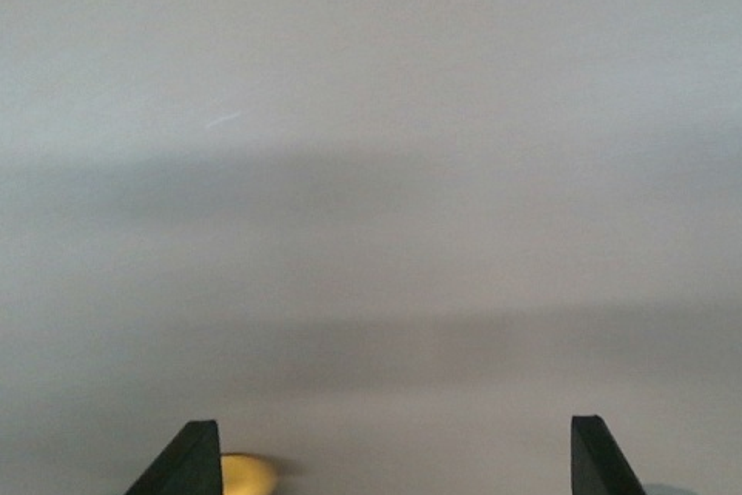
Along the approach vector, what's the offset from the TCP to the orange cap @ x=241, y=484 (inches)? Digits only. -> 3.8
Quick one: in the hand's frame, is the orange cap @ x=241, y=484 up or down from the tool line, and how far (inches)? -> 3.0 down
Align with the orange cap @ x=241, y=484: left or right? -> left
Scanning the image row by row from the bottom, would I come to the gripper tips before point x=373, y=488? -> no
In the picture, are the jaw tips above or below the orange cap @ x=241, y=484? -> above
